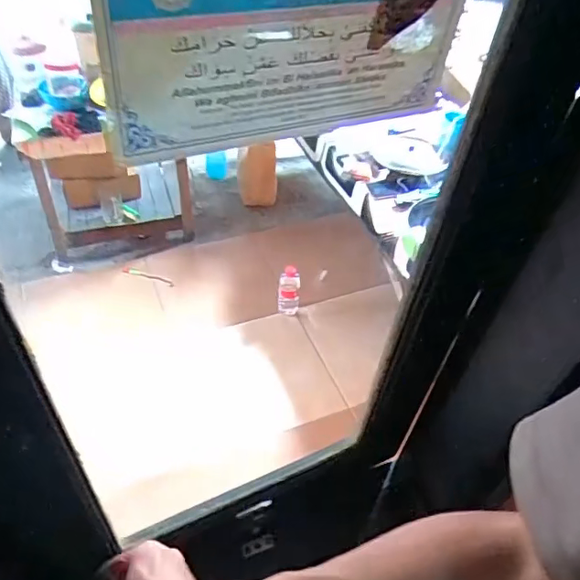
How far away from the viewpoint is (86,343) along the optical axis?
64.40 inches

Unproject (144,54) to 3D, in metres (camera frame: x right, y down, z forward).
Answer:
(-0.052, -0.084, 0.191)

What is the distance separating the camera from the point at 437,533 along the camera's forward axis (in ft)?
1.098

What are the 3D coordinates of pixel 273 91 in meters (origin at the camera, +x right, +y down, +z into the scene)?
(-0.007, -0.085, 0.227)

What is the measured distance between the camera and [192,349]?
1.646 metres

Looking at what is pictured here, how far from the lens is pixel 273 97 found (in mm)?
229

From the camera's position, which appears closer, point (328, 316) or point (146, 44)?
point (146, 44)

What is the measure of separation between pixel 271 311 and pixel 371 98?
159.1 cm

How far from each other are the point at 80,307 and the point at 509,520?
5.166 ft

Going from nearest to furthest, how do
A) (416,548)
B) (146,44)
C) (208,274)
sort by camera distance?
(146,44) → (416,548) → (208,274)

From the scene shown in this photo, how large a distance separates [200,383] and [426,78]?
1.465 metres

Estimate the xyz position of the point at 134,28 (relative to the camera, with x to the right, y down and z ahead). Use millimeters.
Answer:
(-53, -90, 183)

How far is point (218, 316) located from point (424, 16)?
5.374ft

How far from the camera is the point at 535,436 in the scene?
31.1cm

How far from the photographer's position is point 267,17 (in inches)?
7.94

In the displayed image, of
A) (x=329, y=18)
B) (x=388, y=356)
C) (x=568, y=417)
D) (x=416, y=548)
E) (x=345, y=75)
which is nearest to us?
(x=329, y=18)

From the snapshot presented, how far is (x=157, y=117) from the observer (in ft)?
0.694

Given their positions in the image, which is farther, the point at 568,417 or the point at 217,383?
the point at 217,383

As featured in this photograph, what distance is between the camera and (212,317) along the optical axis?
183.4 cm

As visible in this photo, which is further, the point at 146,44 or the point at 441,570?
the point at 441,570

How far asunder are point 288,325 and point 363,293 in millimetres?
291

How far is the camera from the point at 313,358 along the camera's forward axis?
5.598 feet

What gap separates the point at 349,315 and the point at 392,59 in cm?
156.9
